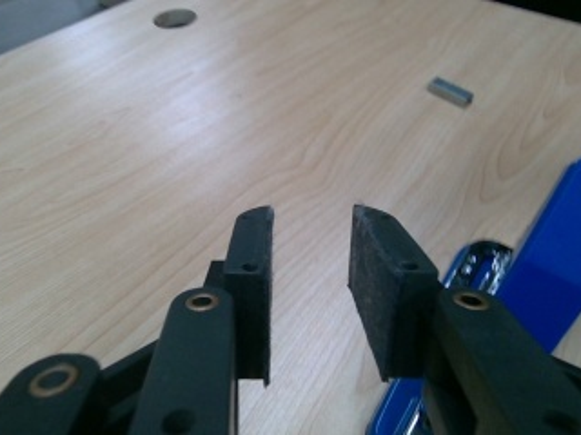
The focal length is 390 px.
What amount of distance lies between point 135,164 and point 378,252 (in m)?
0.248

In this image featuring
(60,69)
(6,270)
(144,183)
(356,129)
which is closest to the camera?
(6,270)

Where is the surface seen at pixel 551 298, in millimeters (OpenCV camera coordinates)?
(85, 26, 132)

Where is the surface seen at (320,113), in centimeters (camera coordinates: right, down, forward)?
(2.4, -8.6, 32.6)

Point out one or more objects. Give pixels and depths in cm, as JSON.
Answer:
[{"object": "stapler", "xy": [567, 263], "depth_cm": 12.9}]

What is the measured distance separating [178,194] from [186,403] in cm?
23.2

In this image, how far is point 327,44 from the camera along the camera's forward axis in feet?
1.307

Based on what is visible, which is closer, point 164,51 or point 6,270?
point 6,270

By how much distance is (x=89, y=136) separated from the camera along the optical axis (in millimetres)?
307

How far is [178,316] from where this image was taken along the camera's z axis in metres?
0.066

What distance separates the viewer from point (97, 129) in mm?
313

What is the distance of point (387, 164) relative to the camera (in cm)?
28.9

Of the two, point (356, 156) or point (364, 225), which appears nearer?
point (364, 225)

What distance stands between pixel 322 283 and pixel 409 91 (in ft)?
0.679

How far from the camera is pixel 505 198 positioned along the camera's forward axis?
0.881 feet

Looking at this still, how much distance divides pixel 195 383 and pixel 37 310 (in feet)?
0.686

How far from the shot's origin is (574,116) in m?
0.323

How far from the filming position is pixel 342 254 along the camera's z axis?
0.785 feet
